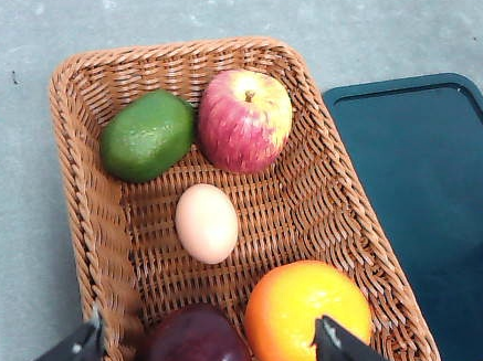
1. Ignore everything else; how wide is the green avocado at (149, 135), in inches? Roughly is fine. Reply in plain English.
The width of the green avocado at (149, 135) is 2 inches.
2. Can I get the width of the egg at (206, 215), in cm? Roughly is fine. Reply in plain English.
A grasp on the egg at (206, 215) requires a jaw opening of about 4 centimetres.
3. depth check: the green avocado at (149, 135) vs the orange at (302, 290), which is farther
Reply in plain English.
Between the green avocado at (149, 135) and the orange at (302, 290), the more distant from the lens is the green avocado.
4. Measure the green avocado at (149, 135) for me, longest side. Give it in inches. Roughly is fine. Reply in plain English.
End to end, the green avocado at (149, 135) spans about 3 inches.
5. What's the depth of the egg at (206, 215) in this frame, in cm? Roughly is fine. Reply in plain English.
The egg at (206, 215) sits 34 centimetres from the camera.
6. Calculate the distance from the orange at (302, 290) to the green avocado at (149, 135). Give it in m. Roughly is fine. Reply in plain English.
Taking depth into account, the orange at (302, 290) and the green avocado at (149, 135) are 0.15 metres apart.
